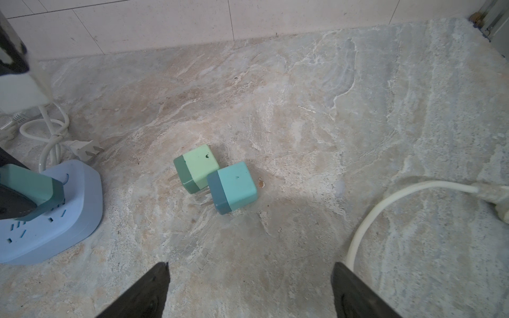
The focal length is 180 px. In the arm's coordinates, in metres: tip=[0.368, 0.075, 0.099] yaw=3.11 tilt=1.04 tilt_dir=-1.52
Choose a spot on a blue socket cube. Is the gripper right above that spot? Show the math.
Blue socket cube: at (68, 220)
Spot straight below the gripper: (256, 281)
Error right in the picture ≈ -0.194 m
Error up in the picture ≈ 0.054 m
Picture right, in the arm's axes = (cos(yaw), sin(yaw)) = (cos(3.11), sin(3.11)) = (-1.000, 0.032)
Picture up, in the arm's axes = (-sin(yaw), cos(yaw)) = (-0.032, -1.000)
Move = error right × picture right + error up × picture up = -0.194 × (-1.000, 0.032) + 0.054 × (-0.032, -1.000) = (0.192, -0.060) m
Goal = tip + move = (0.368, 0.075) + (0.192, -0.060) = (0.560, 0.015) m
Distance to move = √(0.192² + (-0.060)²) = 0.201 m
Lined up (within 0.02 m)? 0.201 ≥ 0.02, so no
